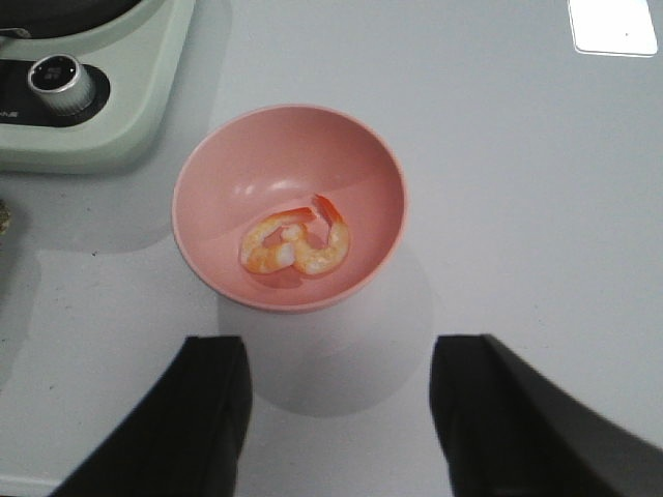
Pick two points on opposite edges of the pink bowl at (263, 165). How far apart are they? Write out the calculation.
Real size: about 13.3 cm
Opposite edges: (172, 208), (406, 208)
Apparent size = 406 - 172 = 234 px
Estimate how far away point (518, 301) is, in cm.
32.6
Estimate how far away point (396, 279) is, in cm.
33.4
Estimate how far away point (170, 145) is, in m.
0.38
